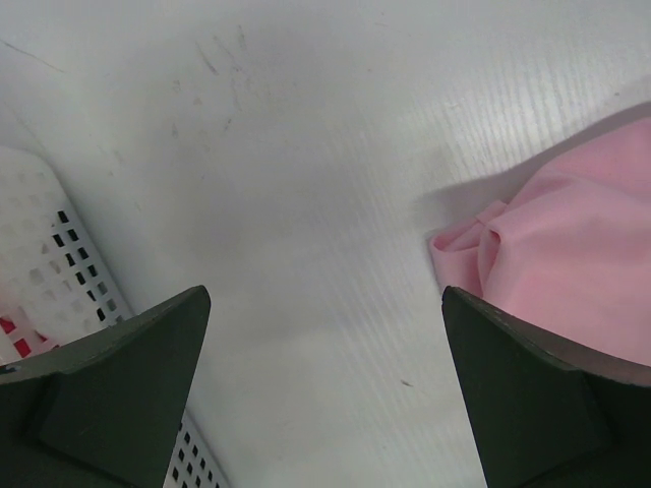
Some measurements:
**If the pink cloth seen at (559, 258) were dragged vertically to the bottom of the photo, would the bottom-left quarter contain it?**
No

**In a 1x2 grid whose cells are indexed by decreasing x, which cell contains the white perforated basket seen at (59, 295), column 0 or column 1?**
Column 1

